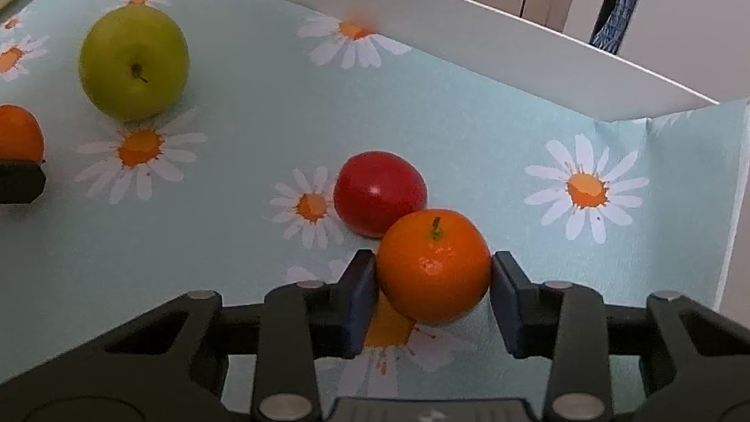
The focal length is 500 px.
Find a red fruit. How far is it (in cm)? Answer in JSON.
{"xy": [380, 192], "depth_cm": 17.2}
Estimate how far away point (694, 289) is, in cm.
13.6
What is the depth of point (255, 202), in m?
0.19
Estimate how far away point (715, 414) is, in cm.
4.9
